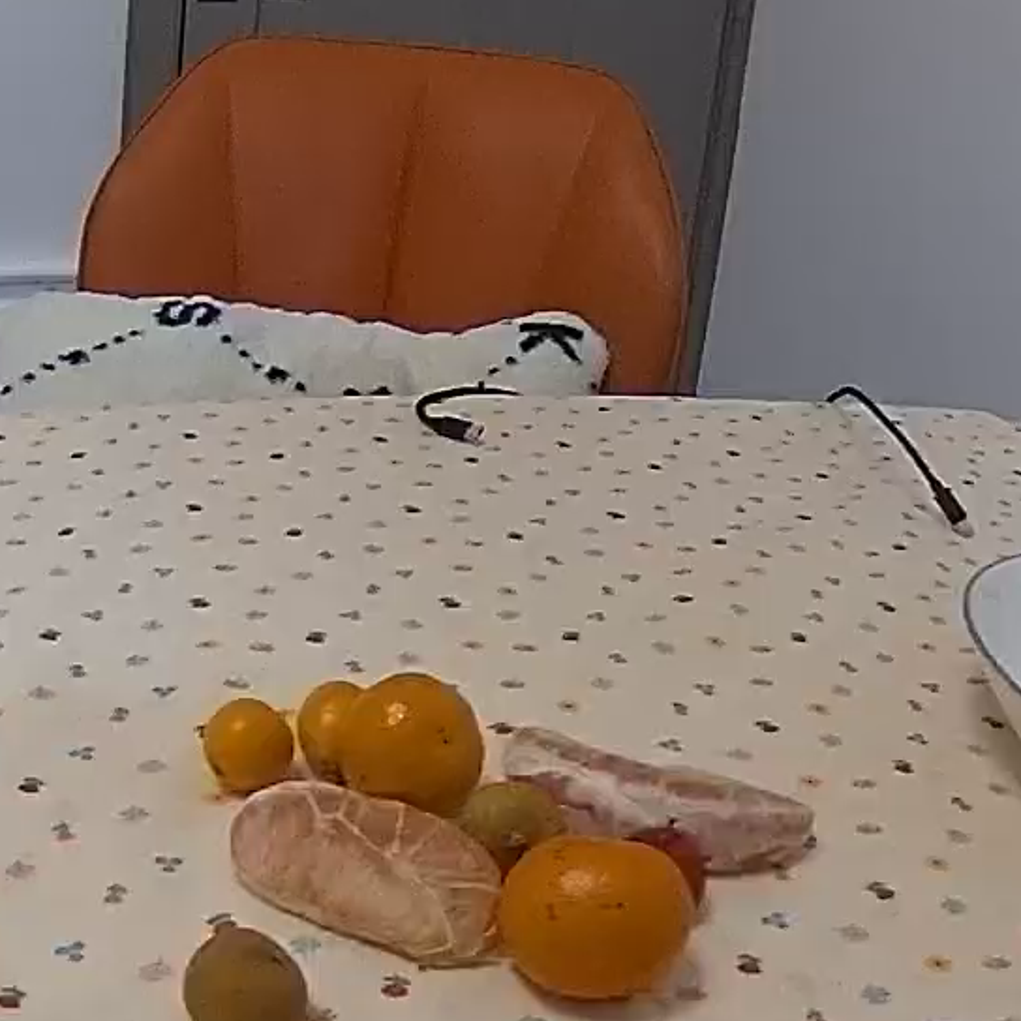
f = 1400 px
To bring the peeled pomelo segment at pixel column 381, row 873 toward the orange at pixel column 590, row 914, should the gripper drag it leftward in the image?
no
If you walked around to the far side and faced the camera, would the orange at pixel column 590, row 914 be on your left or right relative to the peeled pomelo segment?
left
